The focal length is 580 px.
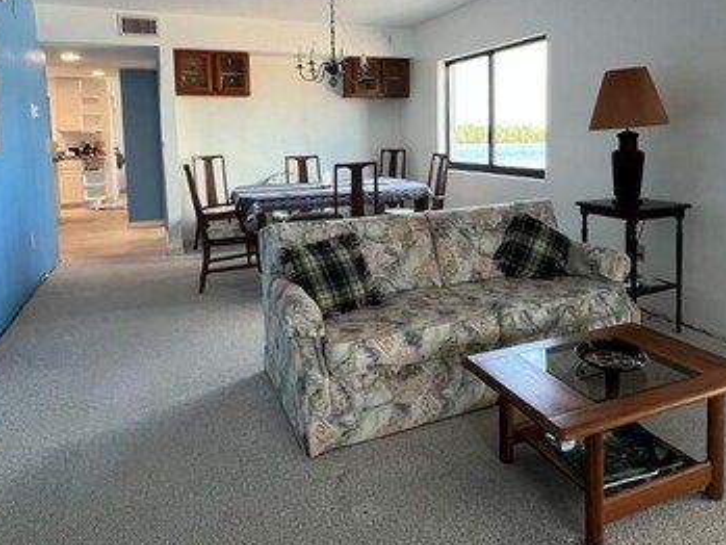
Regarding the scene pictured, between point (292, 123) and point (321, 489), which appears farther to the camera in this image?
point (292, 123)

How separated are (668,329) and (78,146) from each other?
982 cm

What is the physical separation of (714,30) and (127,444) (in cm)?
354

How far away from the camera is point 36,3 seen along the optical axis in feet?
16.5

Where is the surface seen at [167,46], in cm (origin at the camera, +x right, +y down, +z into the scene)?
(-190, -223, 556)

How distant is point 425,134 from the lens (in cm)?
642

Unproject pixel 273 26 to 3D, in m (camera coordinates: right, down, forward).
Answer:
(-0.93, -2.60, 5.84)

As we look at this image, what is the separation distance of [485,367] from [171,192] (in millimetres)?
4703

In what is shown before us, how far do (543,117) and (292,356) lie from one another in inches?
127

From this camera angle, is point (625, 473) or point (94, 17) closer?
point (625, 473)

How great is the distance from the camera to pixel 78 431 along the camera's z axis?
2.64m

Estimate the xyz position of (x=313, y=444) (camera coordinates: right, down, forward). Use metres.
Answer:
(-0.18, 0.62, 2.31)

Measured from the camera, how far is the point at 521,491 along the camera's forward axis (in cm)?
205

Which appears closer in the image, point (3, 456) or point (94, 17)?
point (3, 456)

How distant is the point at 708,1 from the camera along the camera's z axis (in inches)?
116

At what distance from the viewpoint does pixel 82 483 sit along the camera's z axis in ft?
7.41

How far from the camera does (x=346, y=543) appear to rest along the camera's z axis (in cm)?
187

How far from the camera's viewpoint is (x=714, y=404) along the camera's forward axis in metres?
1.87

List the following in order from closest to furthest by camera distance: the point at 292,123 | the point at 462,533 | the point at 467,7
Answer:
1. the point at 462,533
2. the point at 467,7
3. the point at 292,123

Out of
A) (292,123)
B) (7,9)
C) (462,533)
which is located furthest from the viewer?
(292,123)

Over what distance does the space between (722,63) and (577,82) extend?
1.20m

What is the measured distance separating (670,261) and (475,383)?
1.84 metres

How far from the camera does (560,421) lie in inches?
65.1
